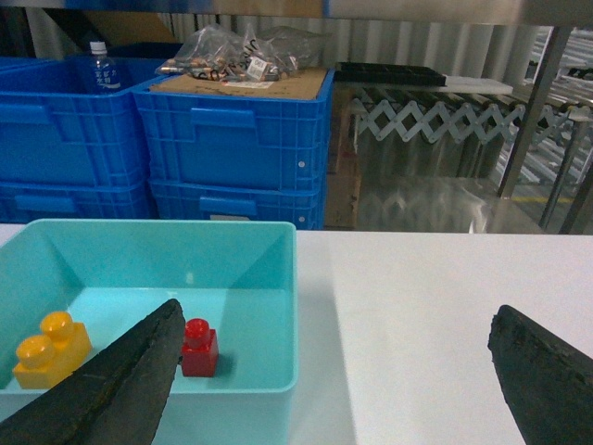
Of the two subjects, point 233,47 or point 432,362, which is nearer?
point 432,362

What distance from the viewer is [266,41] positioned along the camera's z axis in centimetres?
78.8

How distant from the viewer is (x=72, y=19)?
1.289 metres

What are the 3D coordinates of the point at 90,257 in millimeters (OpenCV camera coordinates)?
(-258, 31, 458)

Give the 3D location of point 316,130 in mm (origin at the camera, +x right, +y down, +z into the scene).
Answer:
(26, -166, 608)

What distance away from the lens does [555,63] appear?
3.731ft

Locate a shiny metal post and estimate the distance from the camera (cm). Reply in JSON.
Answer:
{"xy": [536, 109], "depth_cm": 121.5}

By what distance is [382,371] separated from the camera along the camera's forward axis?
1.272 ft

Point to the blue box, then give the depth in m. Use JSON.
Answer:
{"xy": [295, 307], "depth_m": 0.314}

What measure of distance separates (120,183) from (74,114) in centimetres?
12.5

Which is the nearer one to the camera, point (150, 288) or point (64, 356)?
point (64, 356)

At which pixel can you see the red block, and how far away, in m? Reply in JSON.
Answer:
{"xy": [199, 348], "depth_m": 0.348}

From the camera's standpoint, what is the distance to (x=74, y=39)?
51.91 inches

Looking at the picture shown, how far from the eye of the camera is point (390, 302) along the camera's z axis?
481 millimetres

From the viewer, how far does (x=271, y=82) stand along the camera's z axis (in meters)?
0.766

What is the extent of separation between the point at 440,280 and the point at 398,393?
21.3 cm

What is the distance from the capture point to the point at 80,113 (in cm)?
57.5

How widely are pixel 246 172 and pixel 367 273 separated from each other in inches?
10.79

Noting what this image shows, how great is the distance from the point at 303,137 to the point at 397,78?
1111mm
